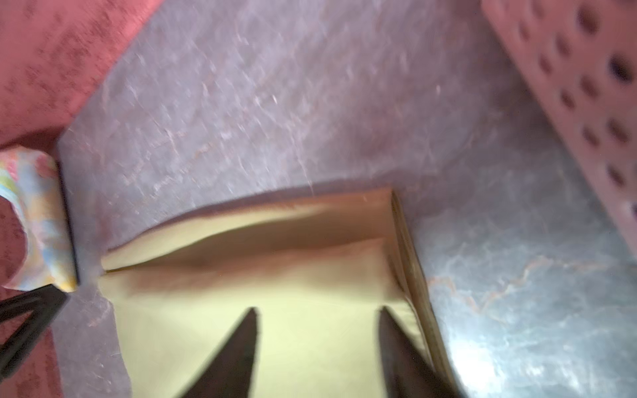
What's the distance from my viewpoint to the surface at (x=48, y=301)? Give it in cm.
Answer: 24.1 cm
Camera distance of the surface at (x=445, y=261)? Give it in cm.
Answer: 12.6 cm
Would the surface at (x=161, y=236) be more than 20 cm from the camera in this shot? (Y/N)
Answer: Y
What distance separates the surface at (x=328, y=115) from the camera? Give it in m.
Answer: 0.153 m
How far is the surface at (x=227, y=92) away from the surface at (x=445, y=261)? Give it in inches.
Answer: 8.0 in
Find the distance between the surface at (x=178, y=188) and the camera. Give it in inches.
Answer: 9.4 in
